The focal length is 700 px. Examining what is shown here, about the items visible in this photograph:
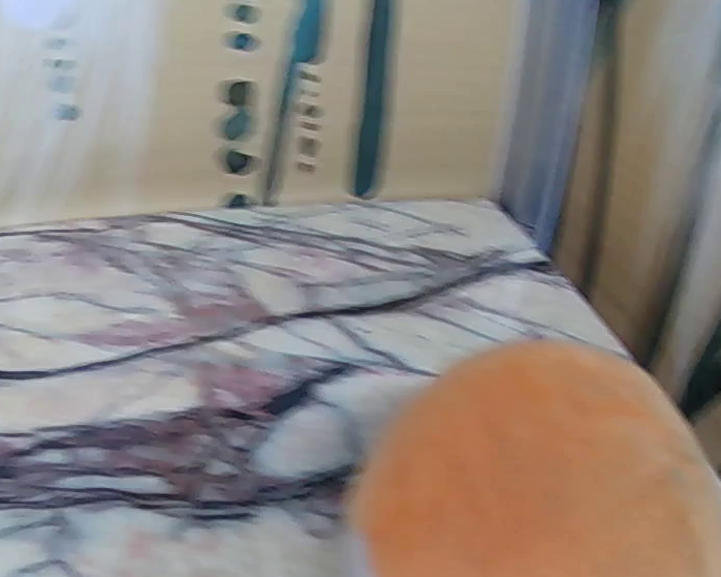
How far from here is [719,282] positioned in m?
0.343

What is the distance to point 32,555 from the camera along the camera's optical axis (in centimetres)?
20.1

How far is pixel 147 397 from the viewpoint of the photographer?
0.274 meters

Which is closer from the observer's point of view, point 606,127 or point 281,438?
point 281,438

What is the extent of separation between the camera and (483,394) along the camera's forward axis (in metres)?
0.167

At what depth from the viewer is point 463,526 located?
0.469ft

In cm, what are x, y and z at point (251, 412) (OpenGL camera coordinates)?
(-4.4, -4.9, -27.5)

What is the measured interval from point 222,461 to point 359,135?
27.4 cm

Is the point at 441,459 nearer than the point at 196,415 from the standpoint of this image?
Yes

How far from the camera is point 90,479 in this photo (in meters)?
0.234

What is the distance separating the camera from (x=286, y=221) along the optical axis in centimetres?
41.8

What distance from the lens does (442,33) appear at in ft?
1.444

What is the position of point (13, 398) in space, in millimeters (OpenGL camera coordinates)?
(-143, -44, -262)

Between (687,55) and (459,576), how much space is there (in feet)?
1.099

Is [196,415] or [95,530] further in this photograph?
[196,415]

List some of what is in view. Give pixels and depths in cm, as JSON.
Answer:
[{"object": "plush toy", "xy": [549, 555], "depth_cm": 13.4}]

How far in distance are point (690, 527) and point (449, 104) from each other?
37.6cm
